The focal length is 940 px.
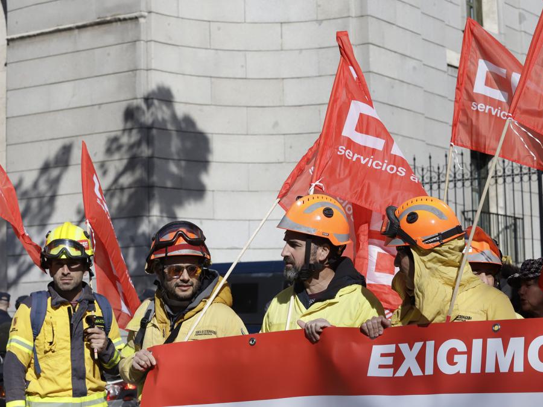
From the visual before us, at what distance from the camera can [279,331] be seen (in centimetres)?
461

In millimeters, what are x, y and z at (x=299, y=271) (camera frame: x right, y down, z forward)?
(147, 355, 4966)

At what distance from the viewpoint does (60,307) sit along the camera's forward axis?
18.8 ft

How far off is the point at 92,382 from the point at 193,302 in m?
1.09

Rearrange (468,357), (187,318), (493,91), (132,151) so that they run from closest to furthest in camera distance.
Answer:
1. (468,357)
2. (187,318)
3. (493,91)
4. (132,151)

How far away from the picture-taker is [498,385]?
390 cm

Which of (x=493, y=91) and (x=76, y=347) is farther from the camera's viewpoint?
(x=493, y=91)

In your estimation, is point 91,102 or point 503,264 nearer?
point 503,264

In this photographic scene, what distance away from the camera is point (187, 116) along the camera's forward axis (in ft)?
46.0

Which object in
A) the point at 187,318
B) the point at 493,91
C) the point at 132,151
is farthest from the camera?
the point at 132,151

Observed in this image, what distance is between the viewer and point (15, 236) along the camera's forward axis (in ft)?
48.1

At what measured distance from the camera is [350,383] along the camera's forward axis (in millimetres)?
4266

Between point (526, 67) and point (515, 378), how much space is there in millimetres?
2132

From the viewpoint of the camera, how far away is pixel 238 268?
365 inches

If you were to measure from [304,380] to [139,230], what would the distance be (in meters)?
9.28

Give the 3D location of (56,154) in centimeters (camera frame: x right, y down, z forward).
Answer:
(-330, -75, 1439)

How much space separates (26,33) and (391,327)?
12.0 m

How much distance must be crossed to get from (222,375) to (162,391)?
0.34 metres

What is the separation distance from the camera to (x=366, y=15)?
47.5 ft

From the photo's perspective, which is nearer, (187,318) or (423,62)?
(187,318)

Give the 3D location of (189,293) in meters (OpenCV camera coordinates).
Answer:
(-0.43, 0.47, 4.98)

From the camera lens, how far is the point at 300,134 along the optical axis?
1435 cm

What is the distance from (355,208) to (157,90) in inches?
286
